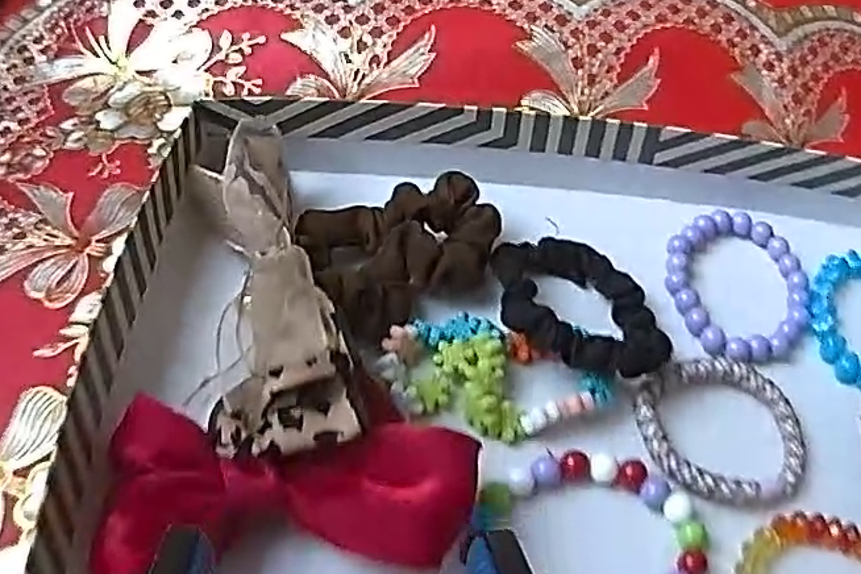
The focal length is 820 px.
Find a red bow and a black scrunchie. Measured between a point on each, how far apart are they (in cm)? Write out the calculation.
Red bow: at (394, 495), depth ≈ 20.8 cm
Black scrunchie: at (643, 352), depth ≈ 25.3 cm
Gap in the image plane ≈ 9.4 cm
Depth gap = 25.3 − 20.8 = 4.5 cm
Straight-line distance = √(gap in the image plane² + depth gap²) = √(9.4² + 4.5²) = 10.4 cm
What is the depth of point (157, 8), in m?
0.380
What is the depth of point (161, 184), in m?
0.279
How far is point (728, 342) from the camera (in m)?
0.263
